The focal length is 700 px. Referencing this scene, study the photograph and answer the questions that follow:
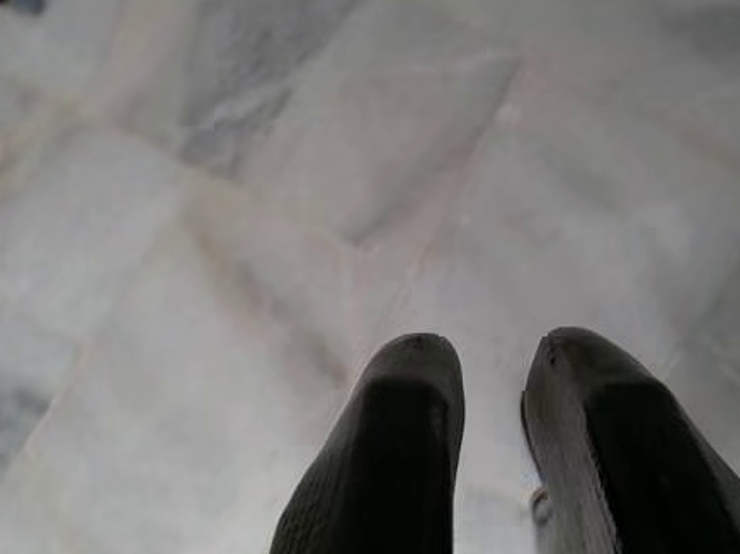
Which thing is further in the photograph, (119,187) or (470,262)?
(119,187)

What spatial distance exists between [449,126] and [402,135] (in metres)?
0.049

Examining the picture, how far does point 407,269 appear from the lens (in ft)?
2.258

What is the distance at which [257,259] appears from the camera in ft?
2.407

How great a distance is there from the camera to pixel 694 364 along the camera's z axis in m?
0.605

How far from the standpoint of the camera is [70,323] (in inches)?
31.45

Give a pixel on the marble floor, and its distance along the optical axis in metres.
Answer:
(237, 157), 0.758 metres

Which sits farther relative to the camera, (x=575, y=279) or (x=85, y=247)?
(x=85, y=247)

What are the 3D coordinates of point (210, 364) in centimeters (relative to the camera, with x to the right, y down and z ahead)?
(-16.5, 9.2, 73.7)

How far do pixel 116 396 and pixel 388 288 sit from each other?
1.057 ft

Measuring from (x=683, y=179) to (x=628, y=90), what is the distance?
3.98 inches

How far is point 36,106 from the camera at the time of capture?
0.868 meters

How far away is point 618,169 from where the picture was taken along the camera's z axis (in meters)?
0.643

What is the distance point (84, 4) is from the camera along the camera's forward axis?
0.869 m

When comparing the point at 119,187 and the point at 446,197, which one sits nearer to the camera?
the point at 446,197

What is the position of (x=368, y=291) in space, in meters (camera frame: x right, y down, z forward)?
(0.000, 0.015, 0.697)

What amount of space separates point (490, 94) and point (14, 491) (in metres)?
0.670

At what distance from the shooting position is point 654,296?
2.040ft
